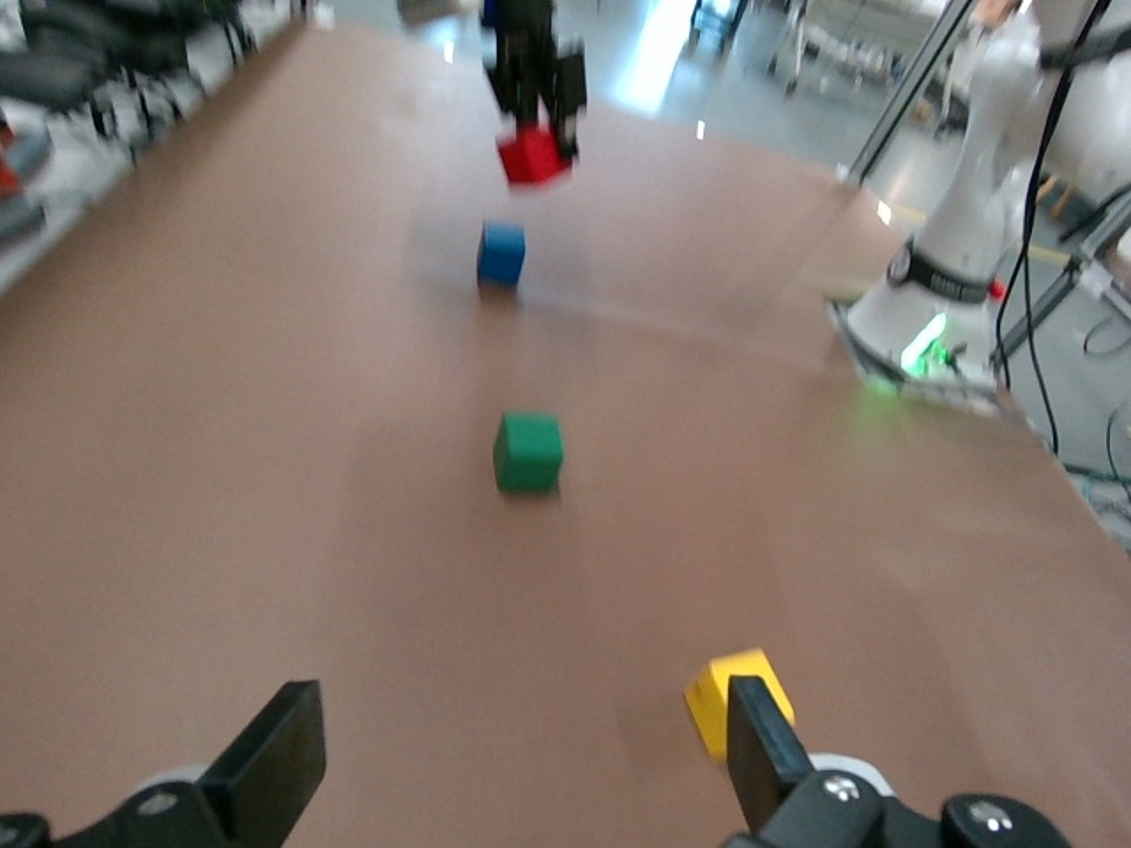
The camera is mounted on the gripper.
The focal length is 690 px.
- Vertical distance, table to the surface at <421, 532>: 0.0 cm
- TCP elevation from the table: 30.4 cm
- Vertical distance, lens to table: 45.9 cm
